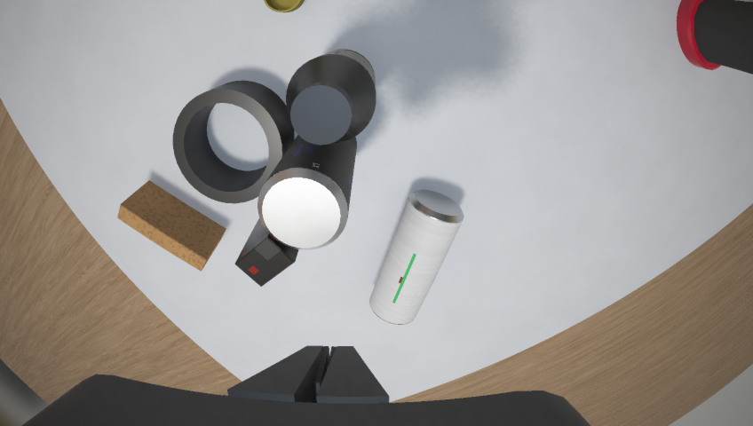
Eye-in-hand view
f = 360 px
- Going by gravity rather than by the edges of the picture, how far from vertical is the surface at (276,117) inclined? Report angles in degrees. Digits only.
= 1
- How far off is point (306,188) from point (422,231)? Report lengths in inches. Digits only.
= 5.4
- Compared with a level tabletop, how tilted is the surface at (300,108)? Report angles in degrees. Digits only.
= 0
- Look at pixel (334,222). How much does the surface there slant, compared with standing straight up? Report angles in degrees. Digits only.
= 89
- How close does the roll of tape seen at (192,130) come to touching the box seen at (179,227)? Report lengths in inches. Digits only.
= 2.2
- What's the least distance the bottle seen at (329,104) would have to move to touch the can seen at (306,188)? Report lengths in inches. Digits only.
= 0.2
